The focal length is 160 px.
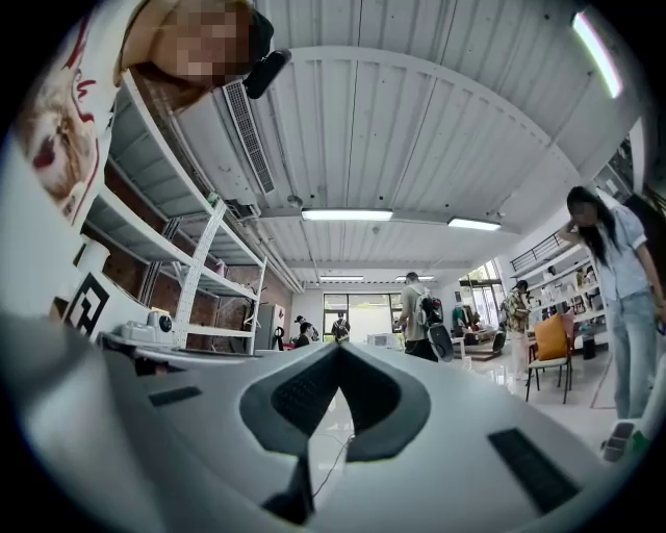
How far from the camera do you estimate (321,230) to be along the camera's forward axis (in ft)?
9.771

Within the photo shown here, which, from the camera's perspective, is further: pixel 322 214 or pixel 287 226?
pixel 287 226

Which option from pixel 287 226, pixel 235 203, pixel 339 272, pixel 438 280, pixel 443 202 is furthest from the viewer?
pixel 438 280

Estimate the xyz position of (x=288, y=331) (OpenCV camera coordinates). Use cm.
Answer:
(-169.4, 218.1, 491.1)

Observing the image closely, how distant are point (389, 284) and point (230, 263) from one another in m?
5.054

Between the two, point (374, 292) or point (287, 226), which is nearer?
point (287, 226)

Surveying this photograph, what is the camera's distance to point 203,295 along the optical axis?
1.587m

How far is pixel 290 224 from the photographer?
2.817m

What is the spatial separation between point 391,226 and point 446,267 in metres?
2.696

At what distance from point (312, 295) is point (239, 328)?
3.471 m

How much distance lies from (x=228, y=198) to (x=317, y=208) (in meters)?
1.207

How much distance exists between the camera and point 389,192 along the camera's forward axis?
210.2 cm

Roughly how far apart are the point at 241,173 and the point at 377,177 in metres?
1.650

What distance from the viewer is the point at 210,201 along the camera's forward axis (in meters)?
1.025

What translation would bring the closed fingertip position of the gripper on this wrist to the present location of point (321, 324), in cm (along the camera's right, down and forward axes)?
(-63.9, 198.4, 522.0)

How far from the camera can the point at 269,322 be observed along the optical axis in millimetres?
2423

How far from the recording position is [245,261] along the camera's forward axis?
1.822m

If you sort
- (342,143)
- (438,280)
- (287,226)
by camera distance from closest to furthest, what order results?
(342,143)
(287,226)
(438,280)

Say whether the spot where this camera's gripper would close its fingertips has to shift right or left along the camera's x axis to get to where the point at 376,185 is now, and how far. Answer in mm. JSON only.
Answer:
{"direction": "right", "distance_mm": 517}

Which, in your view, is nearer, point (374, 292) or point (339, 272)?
point (339, 272)

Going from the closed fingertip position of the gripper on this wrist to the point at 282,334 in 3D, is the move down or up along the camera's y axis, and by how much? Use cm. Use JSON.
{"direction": "down", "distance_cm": 102.7}

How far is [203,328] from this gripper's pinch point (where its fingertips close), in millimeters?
1367

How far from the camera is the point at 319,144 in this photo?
4.876ft

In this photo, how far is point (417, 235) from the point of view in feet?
10.069

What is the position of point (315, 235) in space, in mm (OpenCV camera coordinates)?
(-477, -624, 3134)

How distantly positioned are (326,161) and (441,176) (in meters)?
1.559

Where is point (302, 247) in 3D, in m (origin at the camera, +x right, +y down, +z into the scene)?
(-0.857, -0.445, 3.561)
